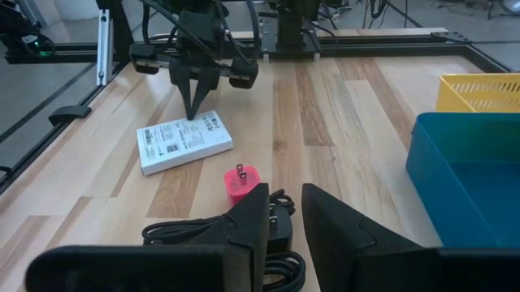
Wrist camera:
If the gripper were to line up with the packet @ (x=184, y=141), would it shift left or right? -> Left.
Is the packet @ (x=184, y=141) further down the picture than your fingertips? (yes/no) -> No.
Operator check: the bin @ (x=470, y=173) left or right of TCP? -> Right.
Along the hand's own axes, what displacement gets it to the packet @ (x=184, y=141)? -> Left by 11.2 cm, then down by 6.0 cm, then forward by 23.5 cm.
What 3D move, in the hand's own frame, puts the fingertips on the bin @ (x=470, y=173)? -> Right by 23.5 cm, then down by 8.1 cm, then forward by 18.2 cm.
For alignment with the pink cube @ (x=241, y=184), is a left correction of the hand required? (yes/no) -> Yes.
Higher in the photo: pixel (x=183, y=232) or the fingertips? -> The fingertips.
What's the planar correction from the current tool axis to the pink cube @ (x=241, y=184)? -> Left by 3.0 cm, then down by 6.9 cm.
